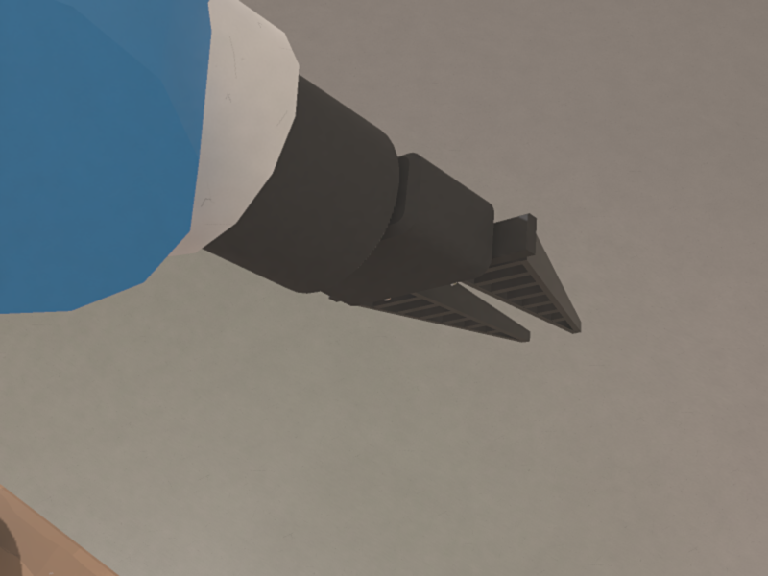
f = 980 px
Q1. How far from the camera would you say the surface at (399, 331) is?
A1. 1.95 m

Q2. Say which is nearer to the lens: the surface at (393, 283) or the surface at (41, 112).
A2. The surface at (41, 112)

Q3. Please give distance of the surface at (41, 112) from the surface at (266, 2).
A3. 2.64 m

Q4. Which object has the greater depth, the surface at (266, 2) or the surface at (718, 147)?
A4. The surface at (266, 2)

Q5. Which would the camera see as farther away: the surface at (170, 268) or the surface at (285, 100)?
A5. The surface at (170, 268)

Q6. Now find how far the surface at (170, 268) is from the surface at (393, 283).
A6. 1.73 m

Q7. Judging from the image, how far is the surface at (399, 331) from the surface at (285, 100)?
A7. 1.67 m

